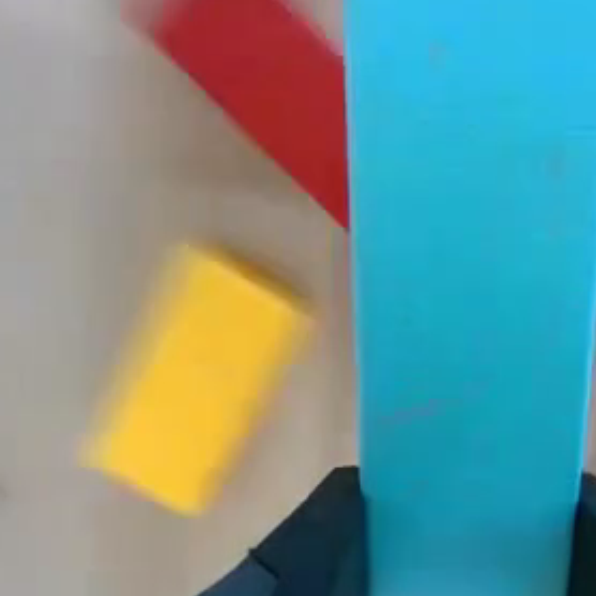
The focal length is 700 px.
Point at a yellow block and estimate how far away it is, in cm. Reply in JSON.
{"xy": [226, 326], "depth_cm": 17.1}
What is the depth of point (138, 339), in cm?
19.0
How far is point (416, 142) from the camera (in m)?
0.077
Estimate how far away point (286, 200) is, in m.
0.177
